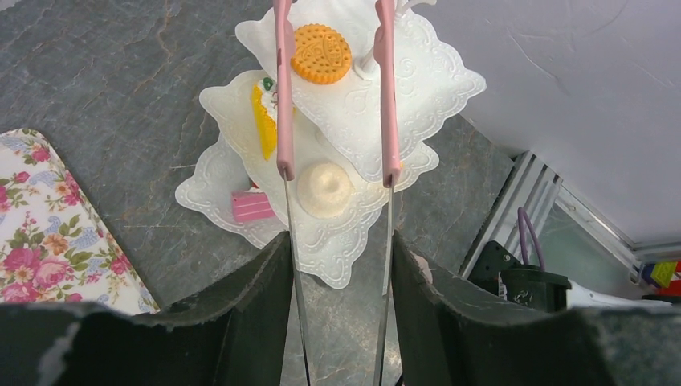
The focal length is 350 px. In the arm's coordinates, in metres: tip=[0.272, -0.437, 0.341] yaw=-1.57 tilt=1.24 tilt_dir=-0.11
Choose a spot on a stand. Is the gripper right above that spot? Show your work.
Stand: at (426, 80)
Where the gripper would land: (270, 291)
Error right in the picture ~ 0.091 m
Error up in the picture ~ 0.148 m
Picture right, in the arm's axes = (cos(yaw), sin(yaw)) = (cos(-1.57), sin(-1.57)) = (0.001, -1.000)
Picture up, in the arm's axes = (-sin(yaw), cos(yaw)) = (1.000, 0.001)
Move = error right * picture right + error up * picture up = 0.091 * (0.001, -1.000) + 0.148 * (1.000, 0.001) = (0.148, -0.091) m
Goal = tip + move = (0.272, -0.437) + (0.148, -0.091) = (0.420, -0.528) m
Distance to move = sqrt(0.148**2 + (-0.091)**2) = 0.174 m
Lined up (within 0.02 m)? 0.174 >= 0.02, so no
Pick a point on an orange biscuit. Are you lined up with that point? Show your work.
Orange biscuit: at (321, 54)
Where the gripper would land: (270, 291)
Error right in the picture ~ 0.002 m
Error up in the picture ~ 0.146 m
Picture right, in the arm's axes = (cos(yaw), sin(yaw)) = (cos(-1.57), sin(-1.57)) = (0.001, -1.000)
Picture up, in the arm's axes = (-sin(yaw), cos(yaw)) = (1.000, 0.001)
Move = error right * picture right + error up * picture up = 0.002 * (0.001, -1.000) + 0.146 * (1.000, 0.001) = (0.146, -0.002) m
Goal = tip + move = (0.272, -0.437) + (0.146, -0.002) = (0.418, -0.439) m
Distance to move = sqrt(0.146**2 + (-0.002)**2) = 0.146 m
Lined up (within 0.02 m)? 0.146 >= 0.02, so no
